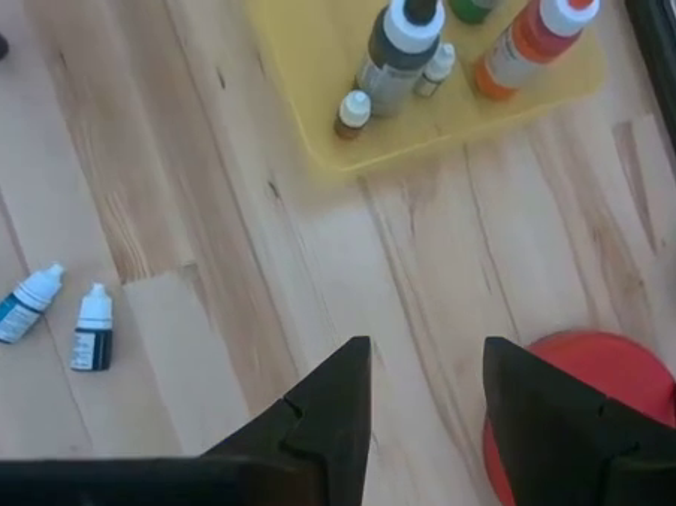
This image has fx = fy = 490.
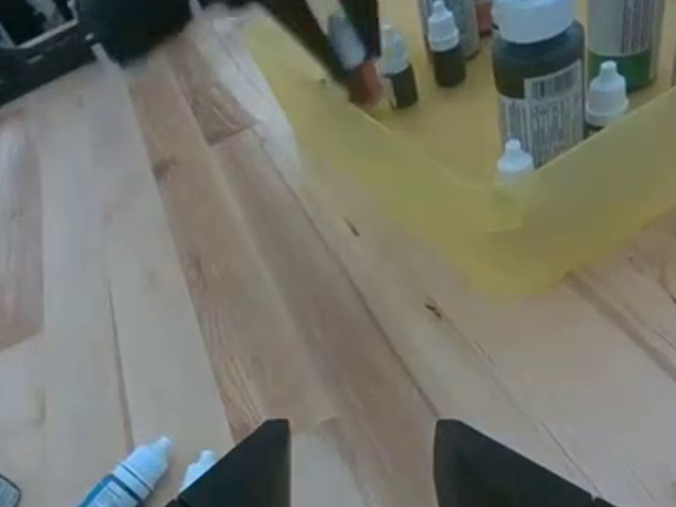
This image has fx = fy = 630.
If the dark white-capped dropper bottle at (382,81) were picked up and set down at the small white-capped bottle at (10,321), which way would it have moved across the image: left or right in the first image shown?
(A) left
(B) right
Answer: (A) left
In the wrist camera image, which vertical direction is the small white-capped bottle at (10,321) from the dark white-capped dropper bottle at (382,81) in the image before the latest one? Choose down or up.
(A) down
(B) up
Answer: (A) down
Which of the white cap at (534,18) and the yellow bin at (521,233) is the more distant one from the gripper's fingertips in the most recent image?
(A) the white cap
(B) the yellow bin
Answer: (A) the white cap
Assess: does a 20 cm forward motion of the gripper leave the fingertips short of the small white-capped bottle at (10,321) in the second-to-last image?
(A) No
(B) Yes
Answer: (A) No
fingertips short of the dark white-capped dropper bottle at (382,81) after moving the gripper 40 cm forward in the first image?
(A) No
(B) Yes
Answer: (A) No
